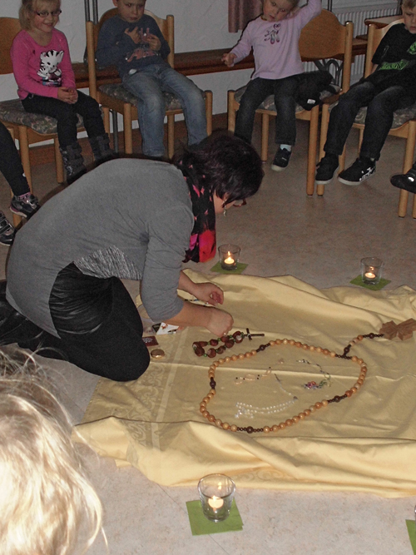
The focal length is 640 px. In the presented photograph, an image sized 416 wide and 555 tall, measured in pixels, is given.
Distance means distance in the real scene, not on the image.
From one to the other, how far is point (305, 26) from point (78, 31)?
134 centimetres

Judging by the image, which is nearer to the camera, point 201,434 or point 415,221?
point 201,434

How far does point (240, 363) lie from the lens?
2.01 metres

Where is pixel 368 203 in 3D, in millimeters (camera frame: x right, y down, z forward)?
(836, -385, 3316)

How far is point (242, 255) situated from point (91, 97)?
1.23m

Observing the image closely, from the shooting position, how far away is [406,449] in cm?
155

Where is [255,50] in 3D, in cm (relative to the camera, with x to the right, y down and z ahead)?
(27, -127, 357)

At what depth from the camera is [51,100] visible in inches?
122

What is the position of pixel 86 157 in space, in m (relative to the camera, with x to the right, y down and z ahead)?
(-0.76, -0.75, 3.99)

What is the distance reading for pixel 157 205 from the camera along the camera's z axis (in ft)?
5.41

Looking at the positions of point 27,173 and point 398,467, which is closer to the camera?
point 398,467

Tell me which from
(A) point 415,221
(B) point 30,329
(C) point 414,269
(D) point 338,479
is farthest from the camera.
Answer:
(A) point 415,221

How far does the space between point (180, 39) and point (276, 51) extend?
3.22 ft

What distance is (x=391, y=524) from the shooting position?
4.80ft

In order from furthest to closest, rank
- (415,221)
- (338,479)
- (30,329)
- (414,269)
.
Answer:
(415,221), (414,269), (30,329), (338,479)

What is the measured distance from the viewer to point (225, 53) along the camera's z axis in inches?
150

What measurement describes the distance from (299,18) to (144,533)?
291 centimetres

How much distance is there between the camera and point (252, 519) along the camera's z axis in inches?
58.1

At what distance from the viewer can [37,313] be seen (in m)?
1.84

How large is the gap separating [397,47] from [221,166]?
203 centimetres

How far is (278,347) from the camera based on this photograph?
208 centimetres

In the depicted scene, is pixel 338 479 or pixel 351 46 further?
pixel 351 46

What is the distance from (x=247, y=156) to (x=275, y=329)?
0.69 meters
